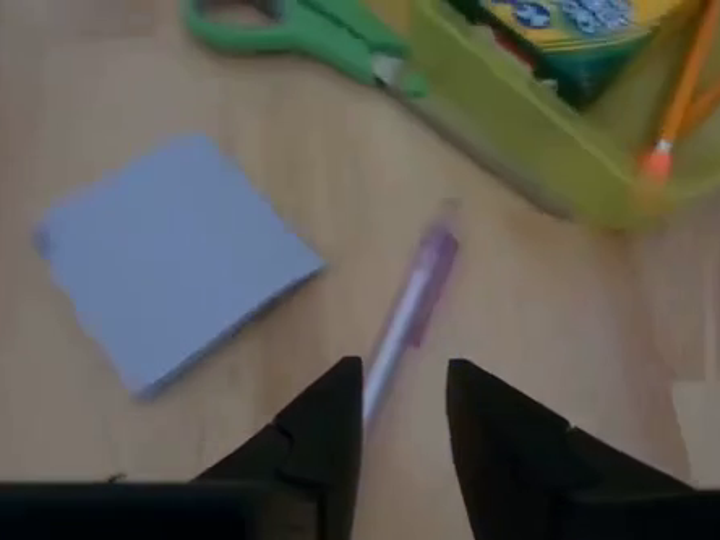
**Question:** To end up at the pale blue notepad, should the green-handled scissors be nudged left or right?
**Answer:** Left.

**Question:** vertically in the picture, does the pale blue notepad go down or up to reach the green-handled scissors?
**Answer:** Up.

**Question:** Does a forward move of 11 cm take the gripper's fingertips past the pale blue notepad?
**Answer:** Yes.

